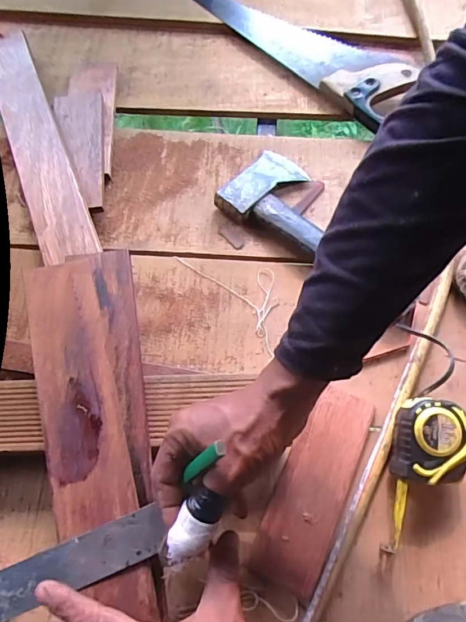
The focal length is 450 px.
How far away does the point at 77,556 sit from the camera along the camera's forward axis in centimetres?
33.7

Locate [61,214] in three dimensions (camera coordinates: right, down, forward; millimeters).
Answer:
(-198, -111, 520)

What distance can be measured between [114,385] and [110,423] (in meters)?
0.034

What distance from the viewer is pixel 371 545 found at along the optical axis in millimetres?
415

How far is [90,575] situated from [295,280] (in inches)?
14.34

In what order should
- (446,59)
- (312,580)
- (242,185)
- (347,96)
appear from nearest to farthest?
(446,59) < (312,580) < (242,185) < (347,96)

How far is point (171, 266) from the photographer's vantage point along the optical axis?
0.537 m

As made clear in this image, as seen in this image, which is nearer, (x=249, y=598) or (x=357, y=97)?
(x=249, y=598)

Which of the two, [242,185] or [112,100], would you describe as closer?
[242,185]

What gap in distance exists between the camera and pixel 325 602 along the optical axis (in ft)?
1.269

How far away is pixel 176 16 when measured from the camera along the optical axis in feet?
2.340

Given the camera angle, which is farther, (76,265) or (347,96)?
(347,96)

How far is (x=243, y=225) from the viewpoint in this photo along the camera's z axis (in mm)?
556

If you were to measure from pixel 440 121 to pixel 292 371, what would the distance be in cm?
16.9

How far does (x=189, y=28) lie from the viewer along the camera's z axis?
70.5 centimetres

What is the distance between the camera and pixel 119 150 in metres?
0.610

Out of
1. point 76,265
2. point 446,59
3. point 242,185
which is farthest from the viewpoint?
point 242,185

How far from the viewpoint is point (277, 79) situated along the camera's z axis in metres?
0.662

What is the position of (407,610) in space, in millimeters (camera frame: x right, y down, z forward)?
(159, 272, 397)

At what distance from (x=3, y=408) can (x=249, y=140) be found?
44.8 centimetres

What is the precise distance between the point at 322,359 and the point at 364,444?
193 millimetres

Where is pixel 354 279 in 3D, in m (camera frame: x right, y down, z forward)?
(0.076, -0.019, 0.278)

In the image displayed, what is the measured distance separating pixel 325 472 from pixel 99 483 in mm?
211
